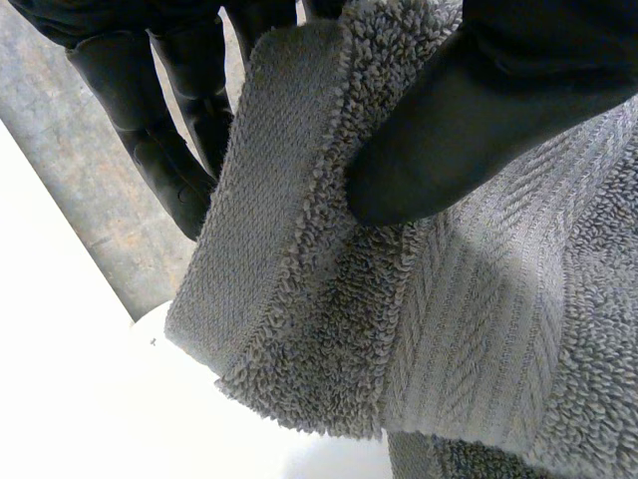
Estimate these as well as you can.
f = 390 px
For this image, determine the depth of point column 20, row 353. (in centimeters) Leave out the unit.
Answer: 40
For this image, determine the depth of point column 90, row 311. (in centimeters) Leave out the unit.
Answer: 54
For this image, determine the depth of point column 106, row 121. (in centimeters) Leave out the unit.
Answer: 58
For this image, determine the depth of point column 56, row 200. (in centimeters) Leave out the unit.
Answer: 59
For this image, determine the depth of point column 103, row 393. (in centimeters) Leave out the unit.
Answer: 43
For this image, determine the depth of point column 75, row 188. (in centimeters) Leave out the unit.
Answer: 59
